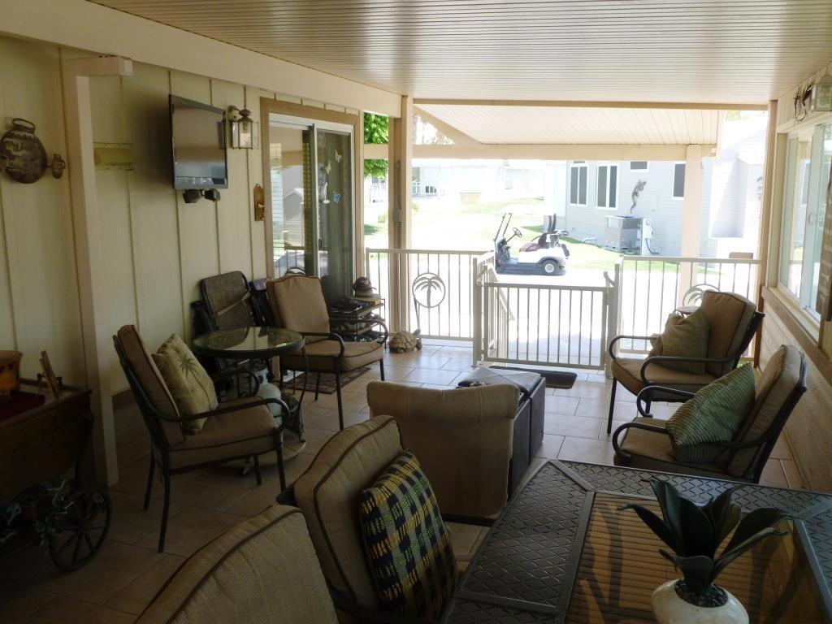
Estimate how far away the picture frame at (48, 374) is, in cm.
281.4
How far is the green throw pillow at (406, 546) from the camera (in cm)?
190.9
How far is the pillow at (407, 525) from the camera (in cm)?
190.9
